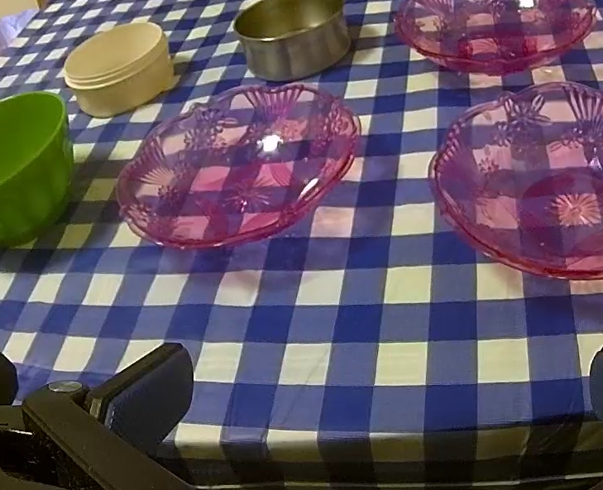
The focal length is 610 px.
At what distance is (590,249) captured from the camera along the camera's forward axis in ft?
1.145

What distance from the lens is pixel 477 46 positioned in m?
0.537

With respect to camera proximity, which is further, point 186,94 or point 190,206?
point 186,94

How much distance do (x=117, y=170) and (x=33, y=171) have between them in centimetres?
10.4

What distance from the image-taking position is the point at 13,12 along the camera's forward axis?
5.239 ft

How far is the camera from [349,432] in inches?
12.31

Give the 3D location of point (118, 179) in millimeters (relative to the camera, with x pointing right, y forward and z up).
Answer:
(-151, 491, 52)

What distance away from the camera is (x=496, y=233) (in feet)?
1.213

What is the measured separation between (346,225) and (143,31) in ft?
1.230

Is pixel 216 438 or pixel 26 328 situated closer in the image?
pixel 216 438

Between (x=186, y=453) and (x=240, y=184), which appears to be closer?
(x=186, y=453)

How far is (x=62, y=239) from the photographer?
49.0 centimetres

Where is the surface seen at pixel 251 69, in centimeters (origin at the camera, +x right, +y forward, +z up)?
(-5.1, 59.1, 17.0)

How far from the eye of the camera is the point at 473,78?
506 millimetres

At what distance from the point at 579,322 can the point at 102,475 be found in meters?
0.305

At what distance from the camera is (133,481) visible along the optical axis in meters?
0.070

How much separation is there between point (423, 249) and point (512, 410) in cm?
12.6
